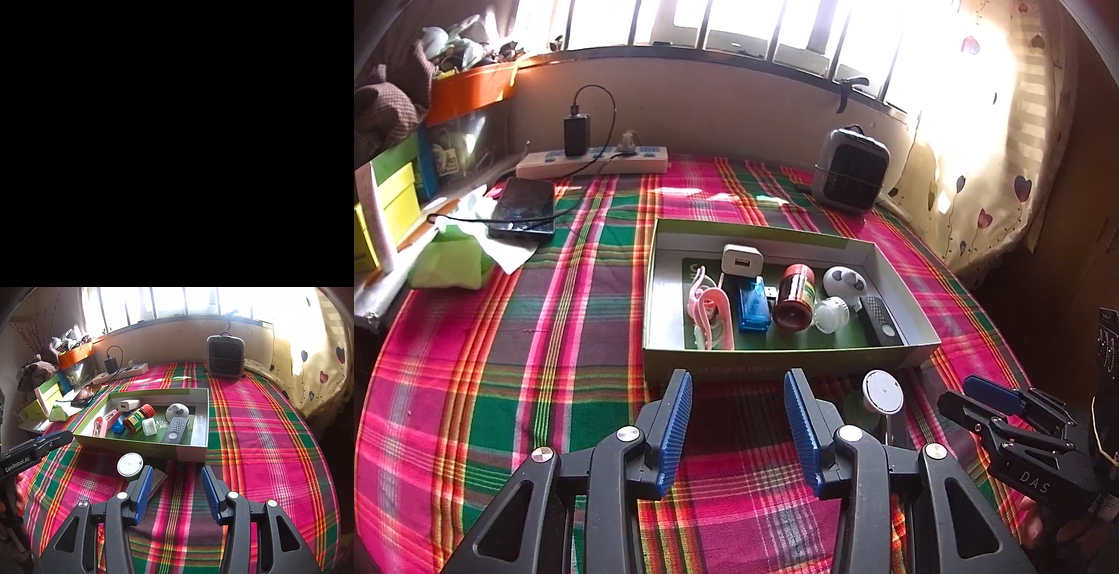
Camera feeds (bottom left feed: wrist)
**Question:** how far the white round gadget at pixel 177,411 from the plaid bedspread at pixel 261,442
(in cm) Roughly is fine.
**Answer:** 15 cm

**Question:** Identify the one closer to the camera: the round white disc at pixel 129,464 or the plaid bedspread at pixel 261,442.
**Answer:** The round white disc

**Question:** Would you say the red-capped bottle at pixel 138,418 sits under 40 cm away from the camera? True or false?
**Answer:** True

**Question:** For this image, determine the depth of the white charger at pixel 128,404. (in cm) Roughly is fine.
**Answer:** 25 cm

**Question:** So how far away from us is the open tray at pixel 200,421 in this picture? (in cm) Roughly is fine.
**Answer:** 24 cm

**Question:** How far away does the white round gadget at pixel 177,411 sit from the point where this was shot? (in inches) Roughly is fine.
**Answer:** 9 in

